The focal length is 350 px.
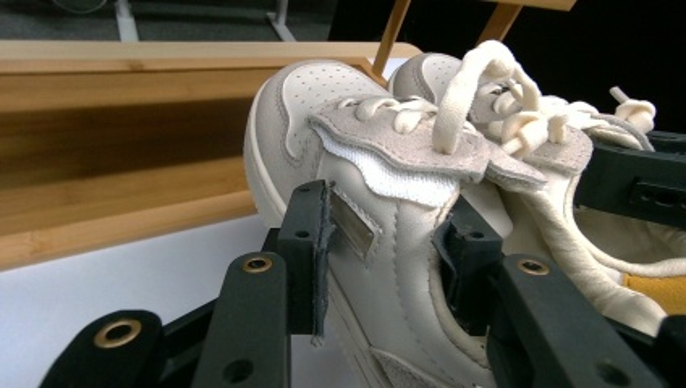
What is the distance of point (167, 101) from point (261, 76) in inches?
4.51

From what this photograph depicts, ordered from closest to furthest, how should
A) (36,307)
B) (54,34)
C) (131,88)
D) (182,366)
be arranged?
(182,366)
(36,307)
(131,88)
(54,34)

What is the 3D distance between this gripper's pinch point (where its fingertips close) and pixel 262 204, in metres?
0.048

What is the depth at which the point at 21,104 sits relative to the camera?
0.293 meters

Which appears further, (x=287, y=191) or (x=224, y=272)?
(x=224, y=272)

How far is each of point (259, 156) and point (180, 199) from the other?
16.8 cm

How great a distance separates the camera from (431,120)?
3.99 inches

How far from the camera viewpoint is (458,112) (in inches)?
3.43

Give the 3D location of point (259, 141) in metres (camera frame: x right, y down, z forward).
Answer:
(-0.032, -0.020, 0.136)

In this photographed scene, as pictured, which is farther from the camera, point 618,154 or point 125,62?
point 125,62

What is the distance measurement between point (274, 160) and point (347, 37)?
1.692 m

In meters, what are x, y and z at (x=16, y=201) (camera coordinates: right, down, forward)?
(-0.222, 0.006, 0.237)

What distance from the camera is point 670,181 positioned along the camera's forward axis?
0.361 ft

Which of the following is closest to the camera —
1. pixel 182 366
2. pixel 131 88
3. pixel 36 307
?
pixel 182 366

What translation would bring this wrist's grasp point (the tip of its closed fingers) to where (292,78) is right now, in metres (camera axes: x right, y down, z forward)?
(-0.031, -0.054, 0.032)

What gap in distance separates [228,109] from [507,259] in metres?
0.341

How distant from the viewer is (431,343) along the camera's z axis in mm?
81

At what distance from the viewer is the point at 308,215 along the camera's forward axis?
82 mm

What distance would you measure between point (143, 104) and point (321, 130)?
0.977ft

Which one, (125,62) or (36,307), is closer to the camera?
(36,307)

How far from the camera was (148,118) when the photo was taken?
321 millimetres

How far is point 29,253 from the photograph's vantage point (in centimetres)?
21.4

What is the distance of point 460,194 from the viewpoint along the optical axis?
92mm

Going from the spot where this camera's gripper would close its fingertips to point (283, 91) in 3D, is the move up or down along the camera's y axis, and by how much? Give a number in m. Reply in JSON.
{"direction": "up", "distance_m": 0.047}

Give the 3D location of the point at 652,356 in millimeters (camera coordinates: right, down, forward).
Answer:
(54, 28, 60)

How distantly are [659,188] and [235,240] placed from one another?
0.802 ft

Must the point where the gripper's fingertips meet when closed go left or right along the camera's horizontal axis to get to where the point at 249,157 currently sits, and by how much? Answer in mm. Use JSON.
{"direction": "left", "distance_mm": 47}
